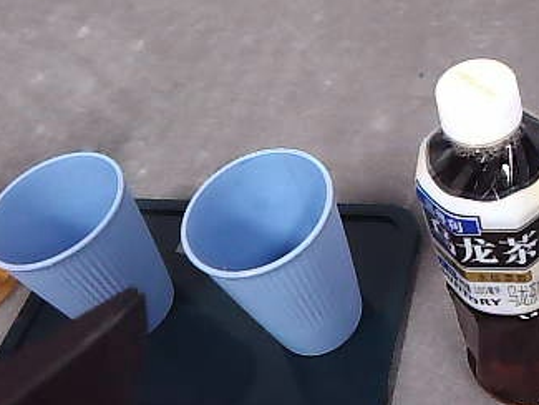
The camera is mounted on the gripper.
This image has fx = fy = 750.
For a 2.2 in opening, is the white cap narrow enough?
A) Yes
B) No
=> A
